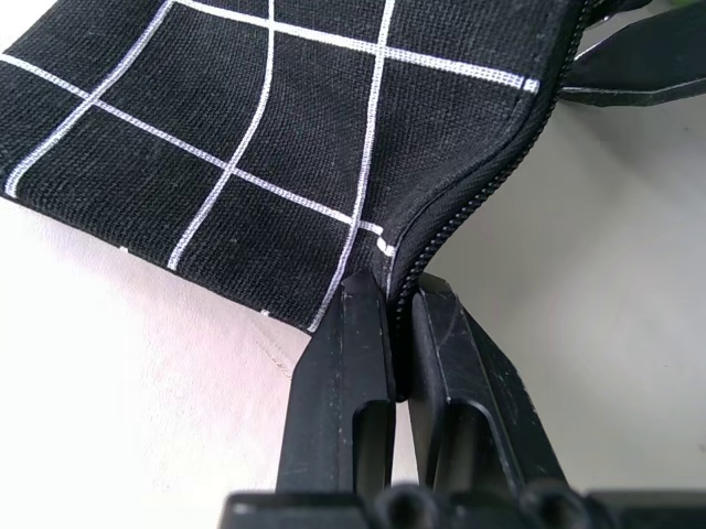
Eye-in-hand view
real distance the spot at pixel (149, 66) to the spot at pixel (162, 379): 9 cm
viewer distance to the spot at pixel (149, 66): 11 cm
the spot at pixel (111, 118) ↔ the spot at pixel (248, 470) distance: 10 cm
